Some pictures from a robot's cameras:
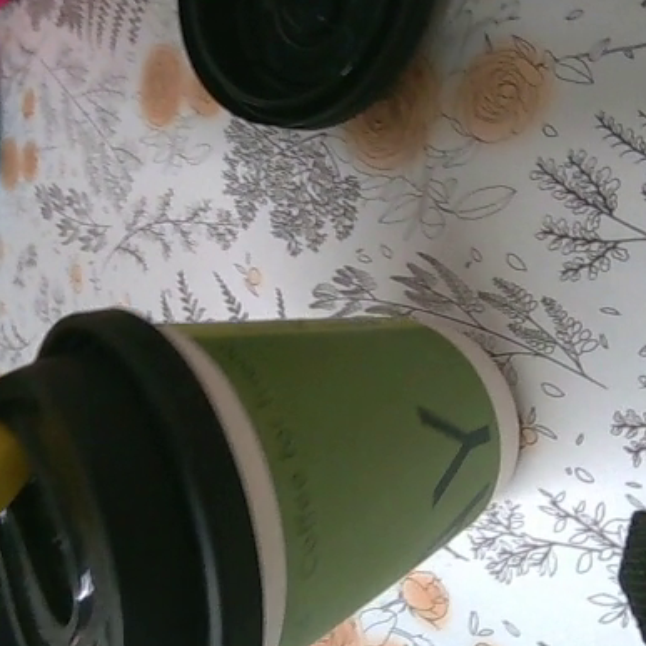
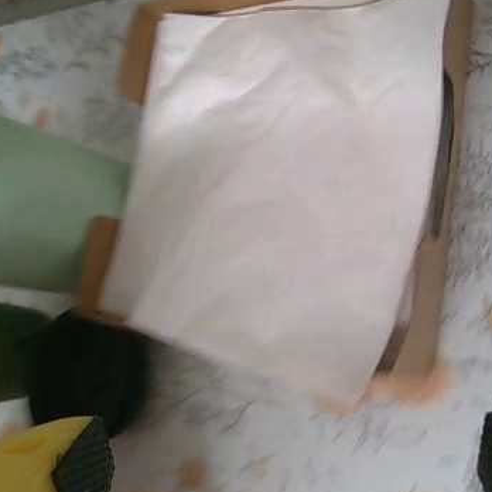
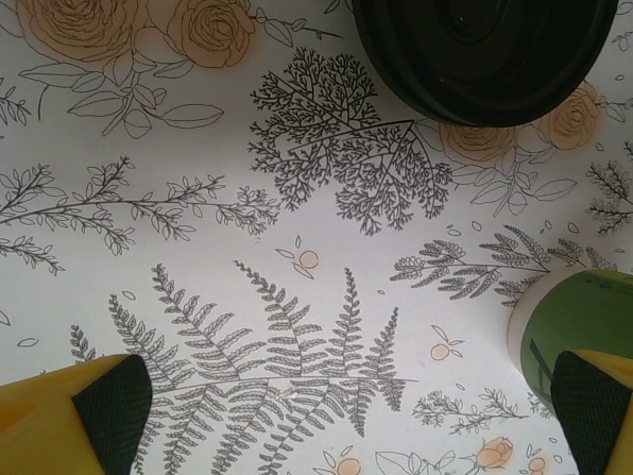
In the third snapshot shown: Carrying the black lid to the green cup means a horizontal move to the right in the frame.
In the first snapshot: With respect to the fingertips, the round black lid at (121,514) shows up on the left side of the frame.
